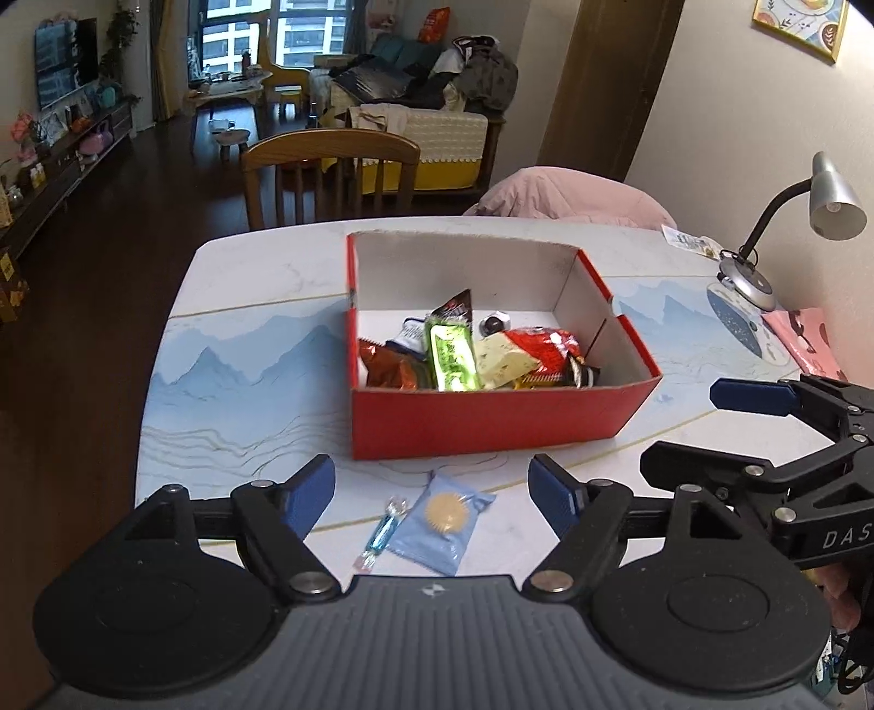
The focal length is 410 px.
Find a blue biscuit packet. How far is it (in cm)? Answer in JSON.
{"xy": [446, 514], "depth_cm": 32.2}
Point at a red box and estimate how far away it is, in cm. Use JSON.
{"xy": [503, 421], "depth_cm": 33.6}
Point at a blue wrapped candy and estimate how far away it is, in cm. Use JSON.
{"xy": [383, 530], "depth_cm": 31.3}
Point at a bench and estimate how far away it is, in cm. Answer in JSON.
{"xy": [232, 138], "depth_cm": 251.1}
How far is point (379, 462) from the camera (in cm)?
36.4
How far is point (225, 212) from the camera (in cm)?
200.4
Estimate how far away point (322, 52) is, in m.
3.575
